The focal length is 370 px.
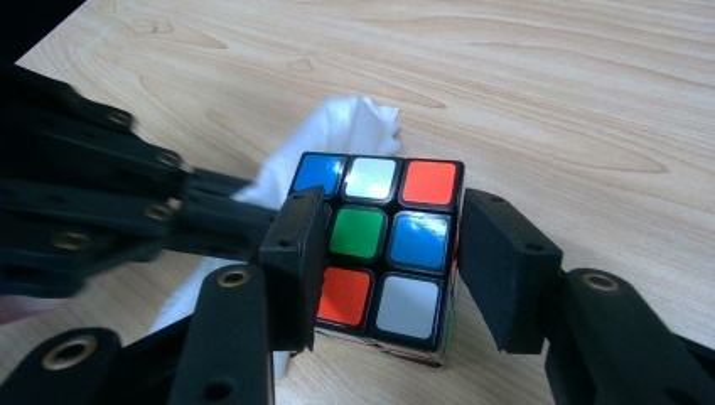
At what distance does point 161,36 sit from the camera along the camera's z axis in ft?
0.995

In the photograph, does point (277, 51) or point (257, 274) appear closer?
point (257, 274)

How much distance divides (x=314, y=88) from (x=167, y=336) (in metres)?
0.186

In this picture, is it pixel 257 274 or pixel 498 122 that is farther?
pixel 498 122

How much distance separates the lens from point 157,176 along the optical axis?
4.77 inches

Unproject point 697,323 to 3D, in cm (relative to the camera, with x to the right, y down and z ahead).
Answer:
(11.4, 4.0, 12.2)

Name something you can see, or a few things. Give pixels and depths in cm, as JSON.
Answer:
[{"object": "table", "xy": [591, 102], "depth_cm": 16.9}]

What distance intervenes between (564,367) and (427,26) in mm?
209

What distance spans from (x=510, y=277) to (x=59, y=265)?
0.106 m

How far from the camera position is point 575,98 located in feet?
0.566

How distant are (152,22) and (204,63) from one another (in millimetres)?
101

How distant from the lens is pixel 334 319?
0.087 m

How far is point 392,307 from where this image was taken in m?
0.085

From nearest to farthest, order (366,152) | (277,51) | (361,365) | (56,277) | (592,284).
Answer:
1. (592,284)
2. (56,277)
3. (361,365)
4. (366,152)
5. (277,51)

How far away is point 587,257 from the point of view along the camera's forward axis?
0.458 ft

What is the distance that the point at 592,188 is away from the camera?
0.151m

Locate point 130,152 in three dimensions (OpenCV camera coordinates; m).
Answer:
(-0.072, -0.016, 0.116)

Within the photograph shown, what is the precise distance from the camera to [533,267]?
0.230 feet
